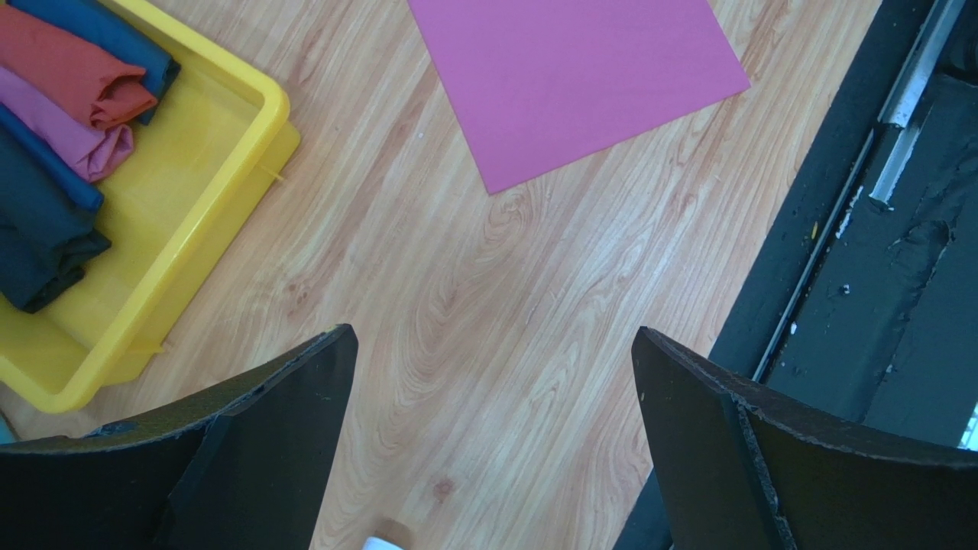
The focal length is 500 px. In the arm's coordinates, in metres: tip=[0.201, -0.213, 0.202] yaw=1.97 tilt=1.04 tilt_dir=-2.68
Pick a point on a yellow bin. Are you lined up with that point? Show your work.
Yellow bin: pixel (218, 142)
Spot straight below the gripper: (525, 352)
Gap right in the image ≈ -0.233 m
Gap up in the image ≈ 0.157 m
Image right, in the arm's axes = (cos(yaw), sin(yaw)) = (cos(1.97), sin(1.97)) = (-0.389, 0.921)
Image up, in the arm's axes = (-sin(yaw), cos(yaw)) = (-0.921, -0.389)
Move = gap right * image right + gap up * image up = -0.233 * (-0.389, 0.921) + 0.157 * (-0.921, -0.389) = (-0.054, -0.276) m
New position = tip + move = (0.201, -0.213) + (-0.054, -0.276) = (0.147, -0.489) m
Length of the move = sqrt((-0.054)^2 + (-0.276)^2) = 0.281 m
Lined up (within 0.02 m)? 0.281 >= 0.02, so no
